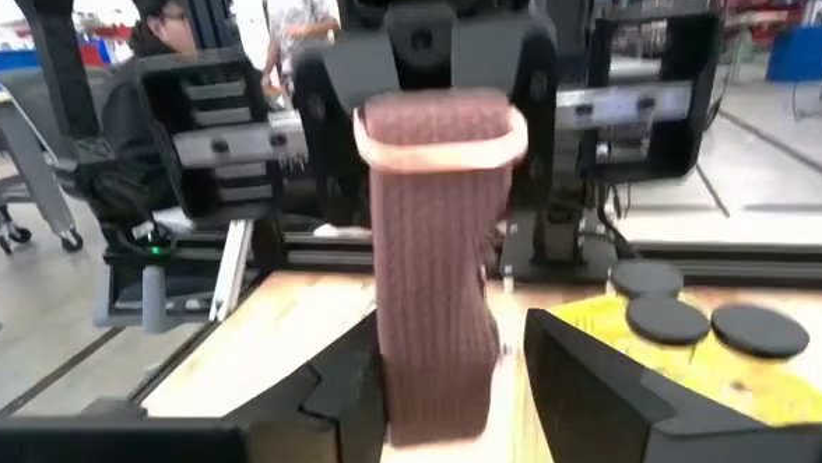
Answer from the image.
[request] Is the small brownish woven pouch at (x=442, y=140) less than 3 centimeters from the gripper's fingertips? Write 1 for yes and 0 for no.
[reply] 0
